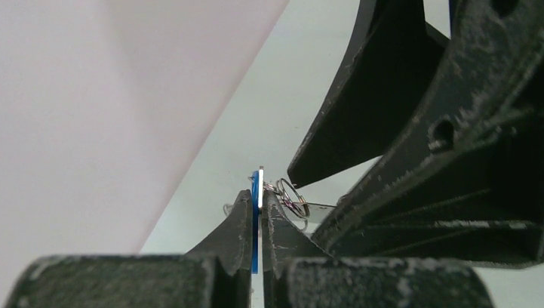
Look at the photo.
Give me the depth of pixel (60, 87).
A. 25.9 cm
B. 78.3 cm
C. 37.5 cm
D. 54.2 cm
D
Give me the depth of pixel (167, 117).
A. 47.2 cm
B. 67.5 cm
C. 33.1 cm
B
Give me the depth of pixel (19, 94).
A. 50.9 cm
B. 23.3 cm
C. 111.3 cm
A
Give me the depth of pixel (121, 237).
A. 19.6 cm
B. 68.6 cm
C. 36.6 cm
B
Give me the depth of pixel (179, 0).
A. 62.3 cm
B. 37.2 cm
A
Give me the depth of pixel (267, 65).
A. 71.2 cm
B. 136.5 cm
A
What's the range from the camera to pixel (42, 36)?
A. 50.7 cm
B. 23.6 cm
A
